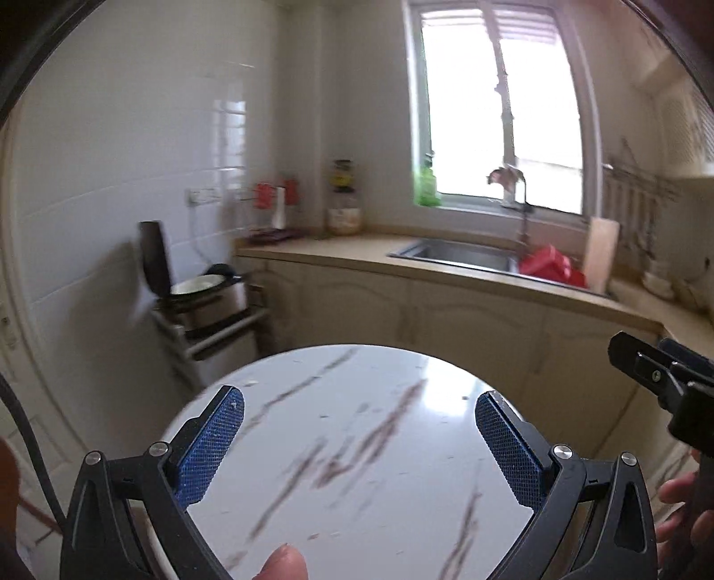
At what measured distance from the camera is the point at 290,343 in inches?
53.60

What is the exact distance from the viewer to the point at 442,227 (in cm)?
138.4

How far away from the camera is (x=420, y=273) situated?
91.5cm

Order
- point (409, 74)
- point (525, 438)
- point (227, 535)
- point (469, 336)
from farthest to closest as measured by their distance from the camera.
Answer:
point (409, 74) → point (469, 336) → point (227, 535) → point (525, 438)

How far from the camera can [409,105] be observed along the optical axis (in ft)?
3.94

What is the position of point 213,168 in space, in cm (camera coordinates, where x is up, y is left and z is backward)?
(68.3, 66.7, -110.3)

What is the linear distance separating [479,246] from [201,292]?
1184 millimetres

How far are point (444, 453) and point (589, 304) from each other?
0.71 m

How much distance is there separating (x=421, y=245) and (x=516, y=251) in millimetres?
442

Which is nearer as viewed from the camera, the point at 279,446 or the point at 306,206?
the point at 279,446

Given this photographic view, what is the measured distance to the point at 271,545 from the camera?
0.666 ft

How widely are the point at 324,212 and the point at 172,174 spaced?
0.84m

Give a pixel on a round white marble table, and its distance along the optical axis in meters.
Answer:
[357, 468], 0.302 meters

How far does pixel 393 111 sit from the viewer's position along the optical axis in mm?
1250

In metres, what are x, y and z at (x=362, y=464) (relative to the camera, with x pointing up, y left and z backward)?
(-0.179, -0.009, -0.307)

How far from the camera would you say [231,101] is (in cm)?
105.4

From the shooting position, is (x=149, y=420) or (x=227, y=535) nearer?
(x=227, y=535)

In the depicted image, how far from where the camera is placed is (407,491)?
0.878ft
